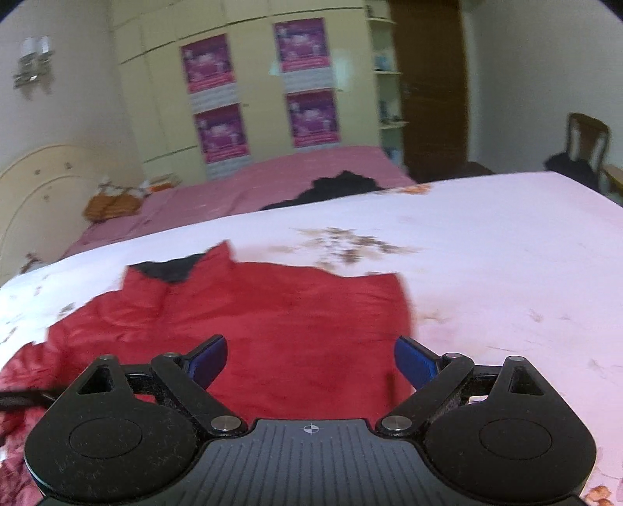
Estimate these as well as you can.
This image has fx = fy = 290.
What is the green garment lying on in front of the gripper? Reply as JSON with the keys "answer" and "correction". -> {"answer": "a white, patterned cloth surface", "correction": "the garment is red, not green"}
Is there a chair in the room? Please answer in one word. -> Yes
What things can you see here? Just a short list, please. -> Red garment, white bedding, bed, posters, cupboards, door, chair, wall light, black gripper
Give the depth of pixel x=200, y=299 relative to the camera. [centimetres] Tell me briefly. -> I'd say 33 centimeters.
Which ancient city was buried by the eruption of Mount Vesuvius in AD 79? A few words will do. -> Pompeii, in Roman Italy
